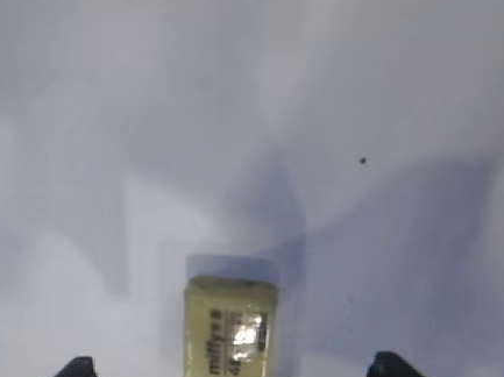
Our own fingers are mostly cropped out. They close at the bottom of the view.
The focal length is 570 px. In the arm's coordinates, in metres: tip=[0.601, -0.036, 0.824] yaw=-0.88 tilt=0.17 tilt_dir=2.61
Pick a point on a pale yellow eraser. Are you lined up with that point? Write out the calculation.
Pale yellow eraser: pixel (229, 313)
Going straight down, the gripper lands at: (236, 330)
Error right in the image ≈ -0.002 m
Error up in the image ≈ 0.004 m
Image right, in the arm's axes = (cos(yaw), sin(yaw)) = (cos(-0.88), sin(-0.88)) = (0.637, -0.771)
Image up, in the arm's axes = (-sin(yaw), cos(yaw)) = (0.771, 0.637)
Move = error right × image right + error up × image up = -0.002 × (0.637, -0.771) + 0.004 × (0.771, 0.637) = (0.002, 0.004) m
Goal = tip + move = (0.601, -0.036) + (0.002, 0.004) = (0.603, -0.032) m
Length of the move = √(0.002² + 0.004²) = 0.004 m
Lined up (within 0.02 m)? 0.004 < 0.02, so yes
